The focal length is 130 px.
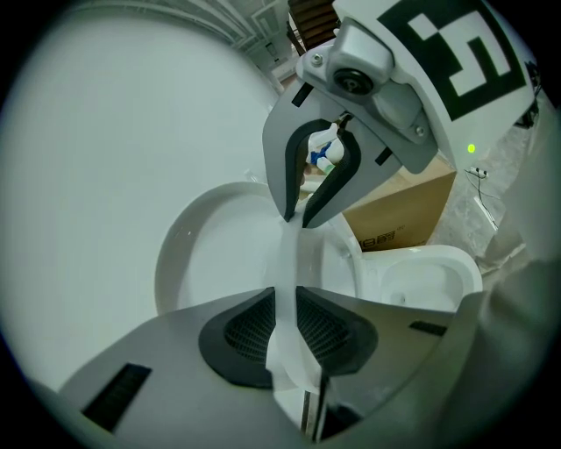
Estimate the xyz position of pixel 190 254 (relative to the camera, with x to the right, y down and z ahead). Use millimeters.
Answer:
(-115, 40, 144)

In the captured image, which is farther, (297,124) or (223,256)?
(223,256)

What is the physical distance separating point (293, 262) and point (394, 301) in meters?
0.783

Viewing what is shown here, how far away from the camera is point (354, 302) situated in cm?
6.2

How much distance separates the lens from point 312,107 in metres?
0.064

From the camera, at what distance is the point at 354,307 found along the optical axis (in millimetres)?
57

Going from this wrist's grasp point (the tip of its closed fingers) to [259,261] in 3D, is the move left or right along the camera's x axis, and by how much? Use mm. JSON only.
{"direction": "left", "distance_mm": 47}

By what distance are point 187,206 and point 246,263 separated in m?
0.119

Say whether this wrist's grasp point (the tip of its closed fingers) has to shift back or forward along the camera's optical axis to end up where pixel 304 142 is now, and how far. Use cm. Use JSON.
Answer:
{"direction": "back", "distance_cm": 2.2}

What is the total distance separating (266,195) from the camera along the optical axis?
10.31 inches

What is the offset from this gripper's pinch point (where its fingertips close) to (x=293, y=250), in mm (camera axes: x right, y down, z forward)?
(2, -28, 12)

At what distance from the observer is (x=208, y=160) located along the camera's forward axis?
448mm

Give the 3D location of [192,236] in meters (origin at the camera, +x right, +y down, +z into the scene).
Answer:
(-0.116, 0.017, 0.151)

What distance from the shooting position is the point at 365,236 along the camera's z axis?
0.485m

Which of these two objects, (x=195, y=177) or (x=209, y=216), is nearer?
(x=209, y=216)

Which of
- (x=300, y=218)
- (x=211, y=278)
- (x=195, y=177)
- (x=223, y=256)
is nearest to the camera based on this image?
(x=300, y=218)

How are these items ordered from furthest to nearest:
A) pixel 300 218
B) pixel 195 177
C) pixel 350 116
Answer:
1. pixel 195 177
2. pixel 300 218
3. pixel 350 116

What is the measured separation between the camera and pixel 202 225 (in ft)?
0.544

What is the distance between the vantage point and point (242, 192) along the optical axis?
0.734 feet

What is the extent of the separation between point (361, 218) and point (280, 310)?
427 mm

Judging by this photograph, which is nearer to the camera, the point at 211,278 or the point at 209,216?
the point at 211,278

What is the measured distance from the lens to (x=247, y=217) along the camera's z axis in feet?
0.751

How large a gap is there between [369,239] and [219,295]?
56.6 cm

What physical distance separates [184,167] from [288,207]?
1.489 feet

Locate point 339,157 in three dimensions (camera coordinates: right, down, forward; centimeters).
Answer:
(26.2, -30.2, 54.7)

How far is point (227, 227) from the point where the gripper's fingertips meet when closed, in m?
0.135

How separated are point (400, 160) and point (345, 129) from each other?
0.137 ft
